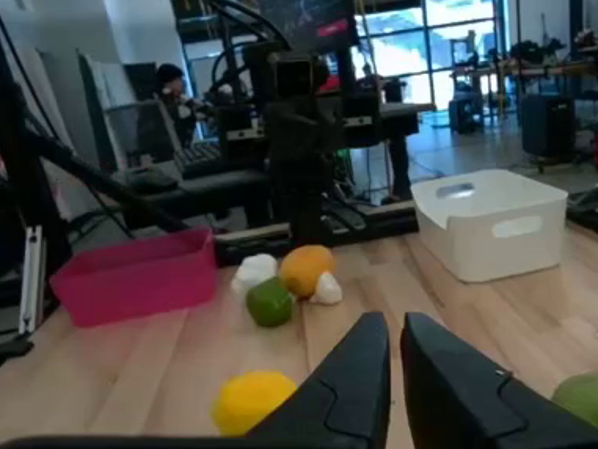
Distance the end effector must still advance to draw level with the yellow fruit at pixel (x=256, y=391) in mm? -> Approximately 202 mm
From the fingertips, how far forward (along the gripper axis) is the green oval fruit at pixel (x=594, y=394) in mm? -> Approximately 164 mm
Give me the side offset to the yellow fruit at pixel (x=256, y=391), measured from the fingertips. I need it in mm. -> 77 mm to the left
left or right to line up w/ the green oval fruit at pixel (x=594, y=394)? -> Right
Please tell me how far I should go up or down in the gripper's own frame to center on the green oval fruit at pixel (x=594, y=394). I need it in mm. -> 138 mm down
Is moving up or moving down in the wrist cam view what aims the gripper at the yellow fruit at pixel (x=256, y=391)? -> Down
